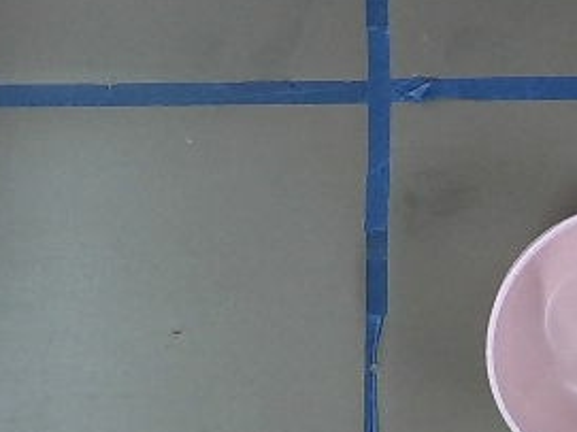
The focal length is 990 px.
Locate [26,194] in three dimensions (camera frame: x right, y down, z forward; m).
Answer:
(-0.118, -0.009, 0.453)

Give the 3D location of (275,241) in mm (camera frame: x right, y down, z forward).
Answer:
(-6, 12, 450)

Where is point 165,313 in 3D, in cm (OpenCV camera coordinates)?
(-5.7, 4.5, 45.7)

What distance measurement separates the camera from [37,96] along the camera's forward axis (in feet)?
1.47

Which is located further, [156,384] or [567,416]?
[156,384]

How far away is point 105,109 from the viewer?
0.45 metres

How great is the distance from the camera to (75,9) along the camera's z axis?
441mm

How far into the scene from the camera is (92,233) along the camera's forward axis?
0.45 metres

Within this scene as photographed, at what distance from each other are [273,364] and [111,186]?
0.11m

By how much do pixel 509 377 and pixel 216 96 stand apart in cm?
17.7

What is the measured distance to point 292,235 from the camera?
44.9cm

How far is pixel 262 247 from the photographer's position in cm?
45.0

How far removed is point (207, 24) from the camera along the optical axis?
0.44 meters

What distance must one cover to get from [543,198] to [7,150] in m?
0.24

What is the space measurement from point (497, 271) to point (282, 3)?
15.3cm

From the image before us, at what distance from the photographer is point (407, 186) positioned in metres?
0.44

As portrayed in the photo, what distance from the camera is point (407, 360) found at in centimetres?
45.5

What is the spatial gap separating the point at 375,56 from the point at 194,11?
0.264ft

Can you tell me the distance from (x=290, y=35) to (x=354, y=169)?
0.211 feet

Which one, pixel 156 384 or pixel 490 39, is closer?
pixel 490 39
